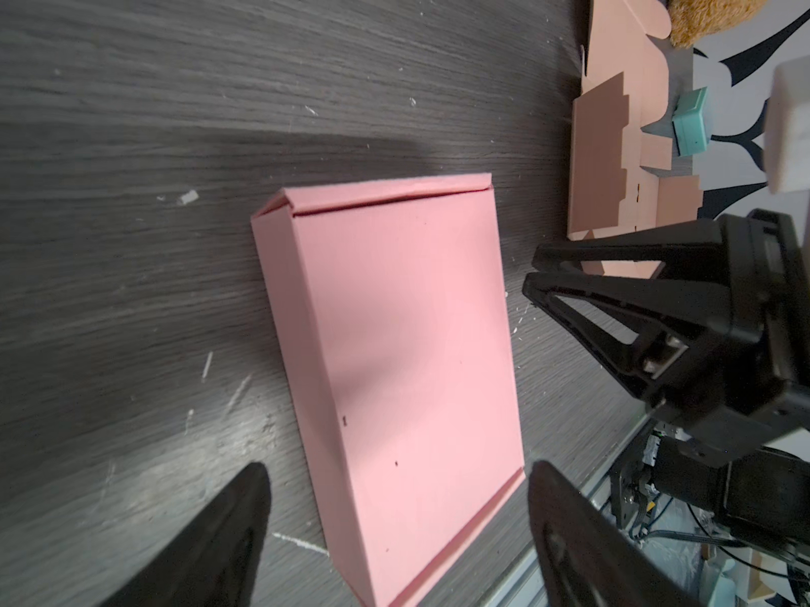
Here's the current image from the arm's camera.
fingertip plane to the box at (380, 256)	5.5 cm
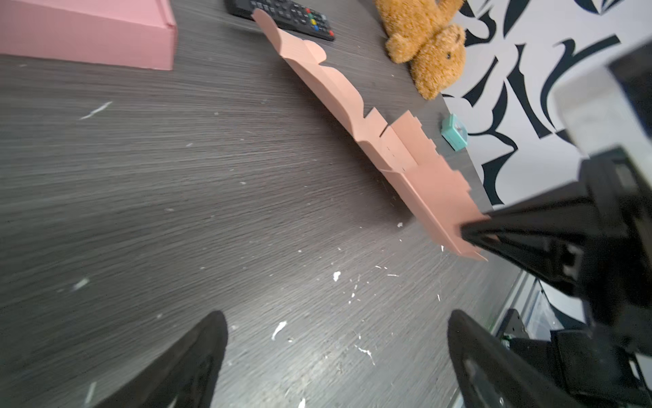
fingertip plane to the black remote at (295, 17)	33.3 cm
